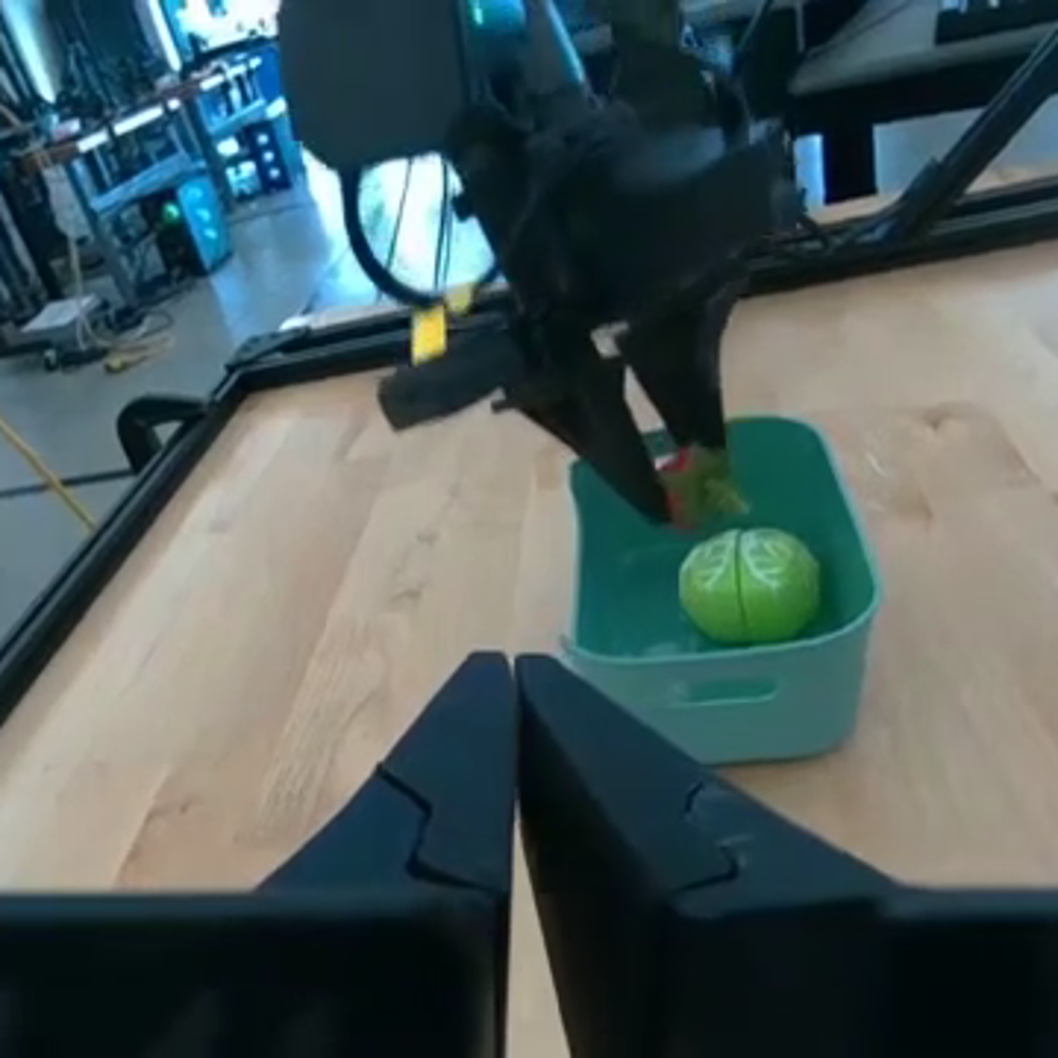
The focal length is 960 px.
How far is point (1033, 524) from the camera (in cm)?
39.2
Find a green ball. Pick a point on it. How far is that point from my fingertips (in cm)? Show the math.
Where the fingertips would meet: pixel (516, 704), depth ~ 11.0 cm
Green ball: pixel (750, 571), depth ~ 34.9 cm
Forward = object depth - fingertip depth = 34.9 - 11.0 = 23.9 cm
Right of the fingertips ~ 10.9 cm
Down from the fingertips ~ -0.7 cm
Total distance = sqrt(forward**2 + right**2 + down**2) = sqrt(23.9**2 + 10.9**2 + (-0.7)**2) = 26.3 cm
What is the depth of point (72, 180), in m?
4.213
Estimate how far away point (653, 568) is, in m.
0.426
